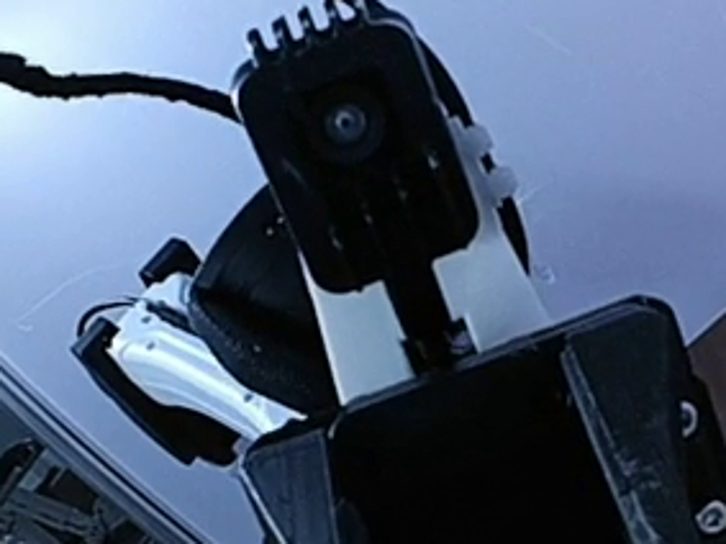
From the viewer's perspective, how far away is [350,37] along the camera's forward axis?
15.2cm

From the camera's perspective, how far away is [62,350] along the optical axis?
89.0cm

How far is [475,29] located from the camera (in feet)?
2.600

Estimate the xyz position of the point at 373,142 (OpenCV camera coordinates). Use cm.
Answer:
(0.2, -2.4, 16.0)

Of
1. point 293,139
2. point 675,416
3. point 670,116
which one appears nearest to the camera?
point 675,416

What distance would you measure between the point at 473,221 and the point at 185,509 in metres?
0.864

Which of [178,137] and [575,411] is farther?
[178,137]

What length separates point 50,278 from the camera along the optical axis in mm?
868

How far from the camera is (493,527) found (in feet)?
0.568

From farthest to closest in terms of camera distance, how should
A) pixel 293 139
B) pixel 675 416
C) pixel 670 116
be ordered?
pixel 670 116
pixel 293 139
pixel 675 416

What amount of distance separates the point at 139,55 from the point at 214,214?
17.1cm

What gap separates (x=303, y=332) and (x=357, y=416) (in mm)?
86

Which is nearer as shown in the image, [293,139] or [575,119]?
[293,139]

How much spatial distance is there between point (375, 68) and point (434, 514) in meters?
0.089

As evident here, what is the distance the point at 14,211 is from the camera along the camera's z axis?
2.795 ft

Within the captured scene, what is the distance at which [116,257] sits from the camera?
0.859m

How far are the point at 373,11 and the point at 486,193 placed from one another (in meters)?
0.045

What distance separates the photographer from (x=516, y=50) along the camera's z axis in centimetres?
79.6

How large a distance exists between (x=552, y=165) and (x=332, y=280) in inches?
27.08

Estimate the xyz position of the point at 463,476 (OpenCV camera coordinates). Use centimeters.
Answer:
(2.0, 4.1, 17.1)

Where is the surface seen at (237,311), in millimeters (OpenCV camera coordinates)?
(-37, 12, 258)

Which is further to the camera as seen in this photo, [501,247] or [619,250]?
[619,250]

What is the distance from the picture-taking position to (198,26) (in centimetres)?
80.0
